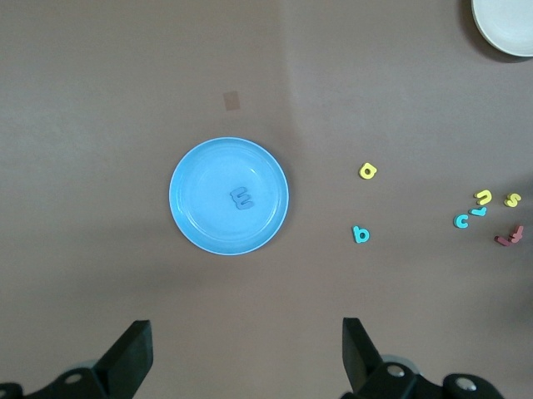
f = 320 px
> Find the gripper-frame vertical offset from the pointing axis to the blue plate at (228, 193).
Up 4.5 centimetres
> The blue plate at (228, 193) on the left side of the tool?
Yep
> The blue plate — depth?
55.4 centimetres
